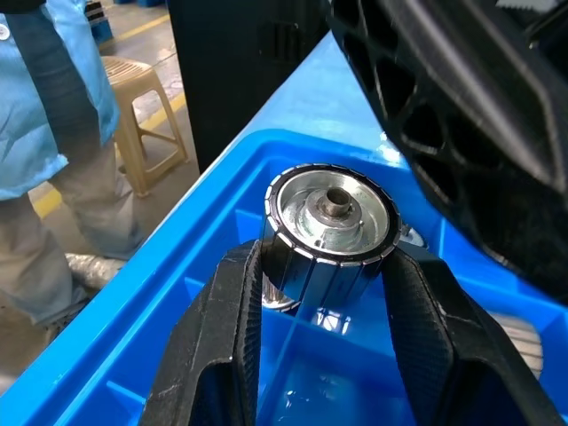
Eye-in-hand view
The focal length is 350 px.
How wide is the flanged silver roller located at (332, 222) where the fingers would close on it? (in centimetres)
about 3.3cm
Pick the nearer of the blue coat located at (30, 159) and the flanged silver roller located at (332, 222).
the flanged silver roller
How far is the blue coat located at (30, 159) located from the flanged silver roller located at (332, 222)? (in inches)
about 26.1in
